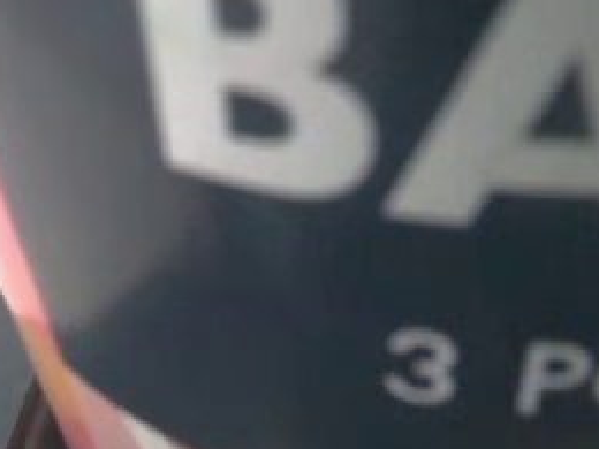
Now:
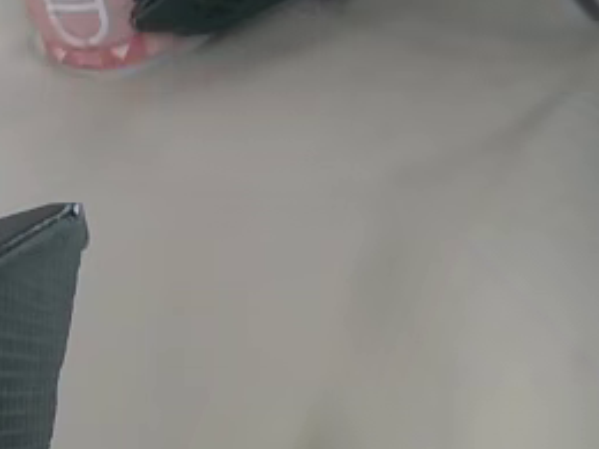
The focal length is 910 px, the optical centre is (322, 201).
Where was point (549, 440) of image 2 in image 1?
out of view
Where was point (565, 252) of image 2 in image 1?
out of view
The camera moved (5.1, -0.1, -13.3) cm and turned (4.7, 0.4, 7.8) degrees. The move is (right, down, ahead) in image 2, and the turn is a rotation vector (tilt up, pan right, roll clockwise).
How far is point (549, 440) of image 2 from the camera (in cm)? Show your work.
Same point in image 1: out of view, so can't triangulate
Depth ~ 19.1 cm
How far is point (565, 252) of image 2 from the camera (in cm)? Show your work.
Same point in image 1: out of view, so can't triangulate
Depth ~ 23.8 cm
